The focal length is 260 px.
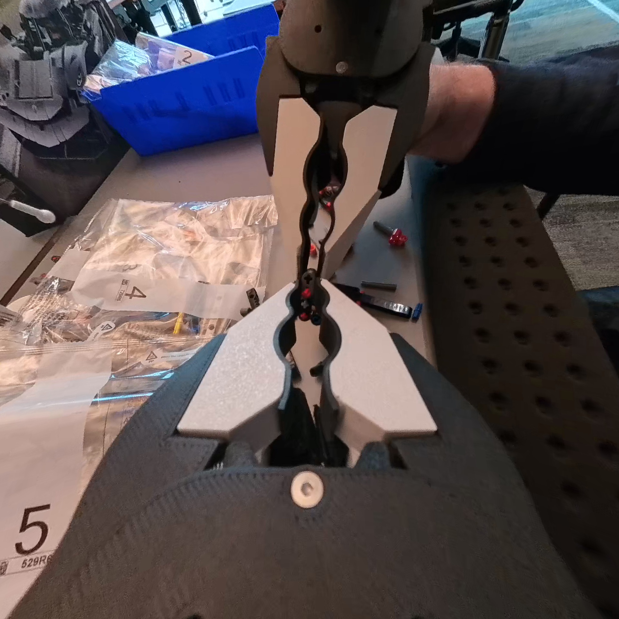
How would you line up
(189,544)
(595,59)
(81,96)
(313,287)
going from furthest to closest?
(81,96)
(595,59)
(313,287)
(189,544)

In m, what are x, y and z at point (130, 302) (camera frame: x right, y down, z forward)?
(-0.172, -0.006, 0.250)

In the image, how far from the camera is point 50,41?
379 mm

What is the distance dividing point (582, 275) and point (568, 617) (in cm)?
131.2

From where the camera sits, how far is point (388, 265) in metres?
0.249

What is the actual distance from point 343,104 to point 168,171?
0.393 m

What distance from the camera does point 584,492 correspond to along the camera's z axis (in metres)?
0.130

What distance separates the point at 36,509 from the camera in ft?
0.435

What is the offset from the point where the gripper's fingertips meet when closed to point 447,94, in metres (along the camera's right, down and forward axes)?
(0.107, -0.151, 0.050)

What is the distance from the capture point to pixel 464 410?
6.8 cm

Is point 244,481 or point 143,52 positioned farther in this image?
point 143,52

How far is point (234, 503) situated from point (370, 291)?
209 mm

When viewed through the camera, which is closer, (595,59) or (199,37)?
(595,59)

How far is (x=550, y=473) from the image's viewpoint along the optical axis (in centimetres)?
13.6

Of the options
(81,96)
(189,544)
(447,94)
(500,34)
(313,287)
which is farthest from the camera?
(81,96)

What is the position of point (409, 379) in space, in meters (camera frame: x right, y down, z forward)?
(0.029, 0.021, 0.076)

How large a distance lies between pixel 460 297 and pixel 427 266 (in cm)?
4.3

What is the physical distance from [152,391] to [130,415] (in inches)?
0.69

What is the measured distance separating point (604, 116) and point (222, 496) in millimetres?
362

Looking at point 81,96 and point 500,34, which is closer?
point 500,34

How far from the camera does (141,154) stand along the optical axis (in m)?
0.470

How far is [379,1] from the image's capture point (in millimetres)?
127

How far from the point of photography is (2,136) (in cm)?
33.3

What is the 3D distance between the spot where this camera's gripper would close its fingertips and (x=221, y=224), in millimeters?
198

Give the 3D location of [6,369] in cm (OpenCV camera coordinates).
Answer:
(-19.4, 3.8, 16.6)

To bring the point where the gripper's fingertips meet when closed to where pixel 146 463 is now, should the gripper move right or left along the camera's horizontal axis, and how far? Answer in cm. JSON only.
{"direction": "left", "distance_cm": 3.6}

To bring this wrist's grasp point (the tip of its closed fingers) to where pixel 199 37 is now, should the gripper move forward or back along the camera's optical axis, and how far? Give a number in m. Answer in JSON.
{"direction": "forward", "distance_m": 0.324}
